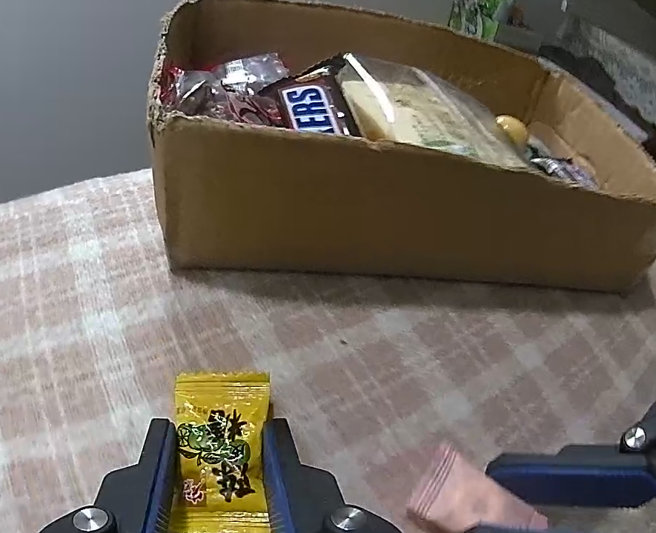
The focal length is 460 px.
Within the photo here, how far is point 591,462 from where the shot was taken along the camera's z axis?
106 millimetres

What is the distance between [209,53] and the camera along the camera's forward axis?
0.250m

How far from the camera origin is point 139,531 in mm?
67

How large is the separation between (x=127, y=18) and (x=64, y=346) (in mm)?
524

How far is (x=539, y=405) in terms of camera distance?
0.522 ft

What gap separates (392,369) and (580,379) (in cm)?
9.3

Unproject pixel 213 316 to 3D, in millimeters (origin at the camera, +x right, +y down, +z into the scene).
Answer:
(-39, 17, 152)

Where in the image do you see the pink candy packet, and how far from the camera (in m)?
[447,486], 0.118 m

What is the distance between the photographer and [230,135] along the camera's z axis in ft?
0.398

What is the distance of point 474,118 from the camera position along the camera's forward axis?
0.218 m

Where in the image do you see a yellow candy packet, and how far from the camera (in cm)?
(221,457), 10.9 cm

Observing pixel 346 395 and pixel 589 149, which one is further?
pixel 589 149

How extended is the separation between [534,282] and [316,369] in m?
0.117

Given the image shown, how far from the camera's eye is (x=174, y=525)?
3.92 inches

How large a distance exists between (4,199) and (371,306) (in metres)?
0.605

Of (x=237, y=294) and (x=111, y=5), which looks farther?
(x=111, y=5)

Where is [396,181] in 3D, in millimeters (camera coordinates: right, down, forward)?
(22, -27, 142)

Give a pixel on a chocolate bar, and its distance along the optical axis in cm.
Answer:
(313, 108), 16.6 cm

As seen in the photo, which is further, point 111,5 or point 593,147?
point 111,5

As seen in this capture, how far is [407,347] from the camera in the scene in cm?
16.3
